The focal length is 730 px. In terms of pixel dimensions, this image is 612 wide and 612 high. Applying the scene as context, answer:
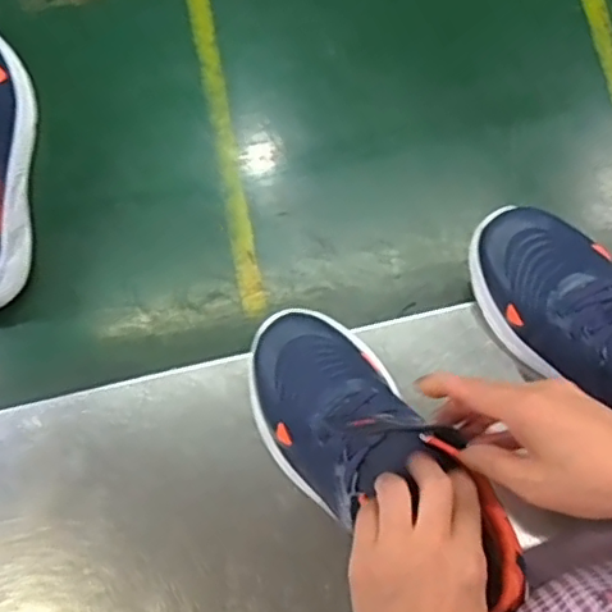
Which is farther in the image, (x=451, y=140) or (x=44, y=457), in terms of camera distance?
(x=451, y=140)

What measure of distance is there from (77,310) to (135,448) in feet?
0.462

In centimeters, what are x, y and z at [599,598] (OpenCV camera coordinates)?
(15.3, 15.2, 35.3)

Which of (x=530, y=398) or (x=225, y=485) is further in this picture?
(x=225, y=485)

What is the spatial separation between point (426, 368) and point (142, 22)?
42.7cm

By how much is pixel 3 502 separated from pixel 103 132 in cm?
33.6

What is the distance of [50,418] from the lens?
22.51 inches

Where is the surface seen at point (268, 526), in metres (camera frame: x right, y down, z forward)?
(-0.028, 0.166, 0.534)

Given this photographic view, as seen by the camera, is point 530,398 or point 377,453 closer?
point 530,398

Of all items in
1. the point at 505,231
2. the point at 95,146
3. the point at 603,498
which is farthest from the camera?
the point at 95,146

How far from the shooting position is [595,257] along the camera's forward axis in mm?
514

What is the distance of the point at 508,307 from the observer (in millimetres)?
517

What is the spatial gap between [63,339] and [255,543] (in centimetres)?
23.5

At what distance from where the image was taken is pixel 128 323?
0.620 metres

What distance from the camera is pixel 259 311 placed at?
0.615m

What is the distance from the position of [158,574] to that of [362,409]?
20.8cm

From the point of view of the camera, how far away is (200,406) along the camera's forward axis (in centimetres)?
56.3

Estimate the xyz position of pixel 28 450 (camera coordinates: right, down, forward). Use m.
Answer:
(-0.209, 0.111, 0.567)

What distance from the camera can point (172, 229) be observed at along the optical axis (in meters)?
0.656

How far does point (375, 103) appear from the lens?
0.683 m

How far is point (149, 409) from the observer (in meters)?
0.566

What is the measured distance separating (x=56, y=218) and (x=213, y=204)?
0.140 metres

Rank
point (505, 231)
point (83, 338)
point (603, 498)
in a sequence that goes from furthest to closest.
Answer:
point (83, 338) → point (505, 231) → point (603, 498)
